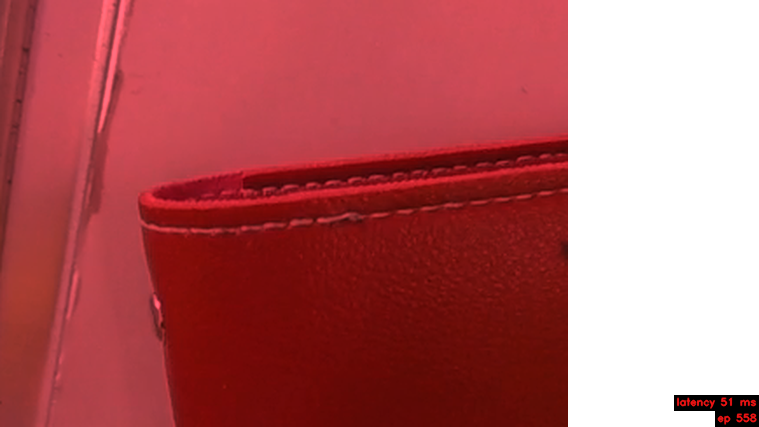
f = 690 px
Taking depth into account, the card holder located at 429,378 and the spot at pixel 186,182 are 41 mm apart.
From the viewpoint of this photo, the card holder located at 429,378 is 85 mm away.
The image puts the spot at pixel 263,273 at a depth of 81 mm.
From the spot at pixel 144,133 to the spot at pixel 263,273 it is 32 mm.
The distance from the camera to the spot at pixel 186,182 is 94 mm.
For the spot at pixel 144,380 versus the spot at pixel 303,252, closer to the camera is the spot at pixel 303,252.
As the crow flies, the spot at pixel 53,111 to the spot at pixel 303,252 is 44 mm.
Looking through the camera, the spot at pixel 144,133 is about 100 mm away.
